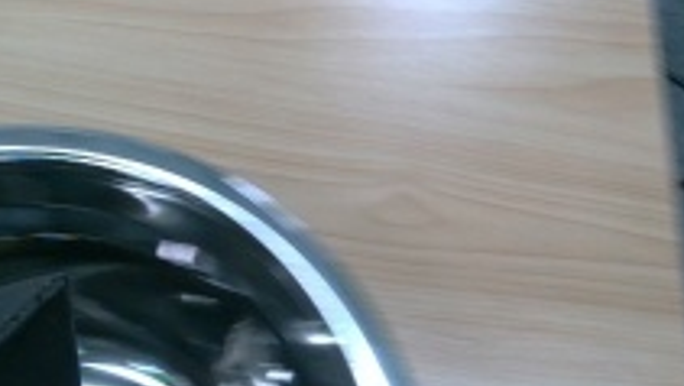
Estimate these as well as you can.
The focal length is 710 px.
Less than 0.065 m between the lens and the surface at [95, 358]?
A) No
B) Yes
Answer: A
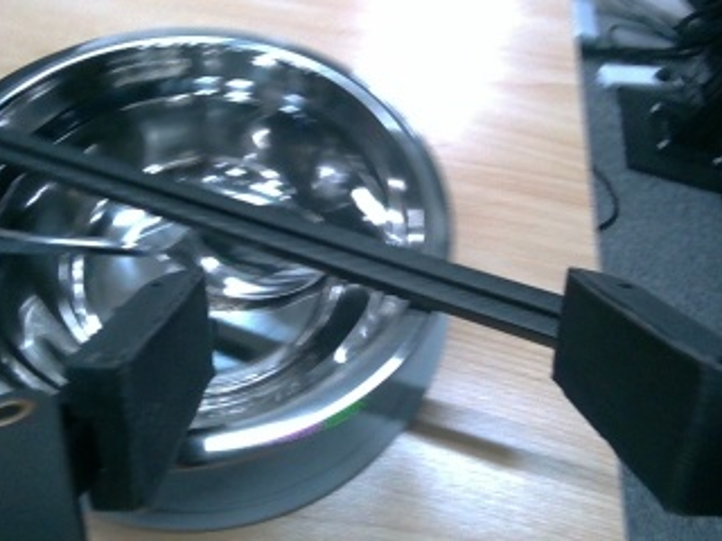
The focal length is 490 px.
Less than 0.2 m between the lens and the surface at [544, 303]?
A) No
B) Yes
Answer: B
